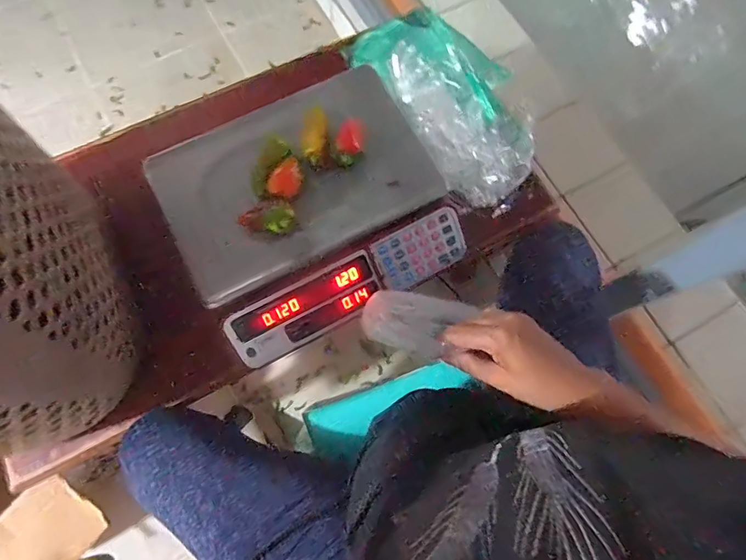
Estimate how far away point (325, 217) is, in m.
0.505
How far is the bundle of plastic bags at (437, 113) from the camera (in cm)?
65.9
